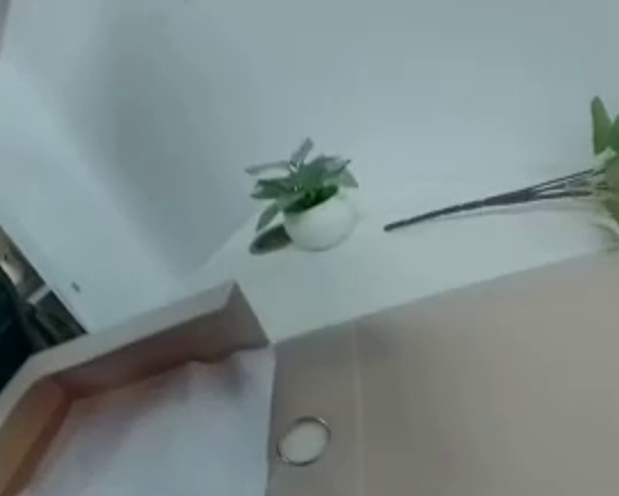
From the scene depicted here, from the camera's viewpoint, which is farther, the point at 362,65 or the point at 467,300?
the point at 362,65

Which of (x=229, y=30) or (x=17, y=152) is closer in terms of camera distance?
(x=229, y=30)

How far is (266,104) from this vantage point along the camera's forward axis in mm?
410

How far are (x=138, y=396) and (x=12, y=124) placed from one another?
79.1 centimetres

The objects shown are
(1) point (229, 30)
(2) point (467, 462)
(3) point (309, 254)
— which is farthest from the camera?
(1) point (229, 30)

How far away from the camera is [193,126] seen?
1.583ft

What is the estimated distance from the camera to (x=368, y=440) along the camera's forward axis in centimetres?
14.1

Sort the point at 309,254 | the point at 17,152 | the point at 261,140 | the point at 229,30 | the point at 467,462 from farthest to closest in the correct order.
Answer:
the point at 17,152, the point at 261,140, the point at 229,30, the point at 309,254, the point at 467,462

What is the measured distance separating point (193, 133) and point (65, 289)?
1.908ft

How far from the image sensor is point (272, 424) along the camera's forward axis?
163 mm

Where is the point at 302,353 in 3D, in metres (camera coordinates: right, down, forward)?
(-0.002, 0.062, 0.206)

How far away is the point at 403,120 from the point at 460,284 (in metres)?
0.191

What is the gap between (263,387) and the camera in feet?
0.604

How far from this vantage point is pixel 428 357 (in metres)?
0.173

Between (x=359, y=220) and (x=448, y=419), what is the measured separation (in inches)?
8.91

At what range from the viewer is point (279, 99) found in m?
0.399

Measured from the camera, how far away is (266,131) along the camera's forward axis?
0.433 metres

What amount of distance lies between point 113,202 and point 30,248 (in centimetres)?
27.2

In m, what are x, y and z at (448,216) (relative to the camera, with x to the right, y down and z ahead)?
(0.113, -0.028, 0.298)

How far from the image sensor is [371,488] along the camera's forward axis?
121mm

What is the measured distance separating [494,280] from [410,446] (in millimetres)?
118

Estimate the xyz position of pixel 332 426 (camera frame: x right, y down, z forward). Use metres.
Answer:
(0.015, 0.082, 0.153)

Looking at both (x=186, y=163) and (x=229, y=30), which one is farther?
(x=186, y=163)
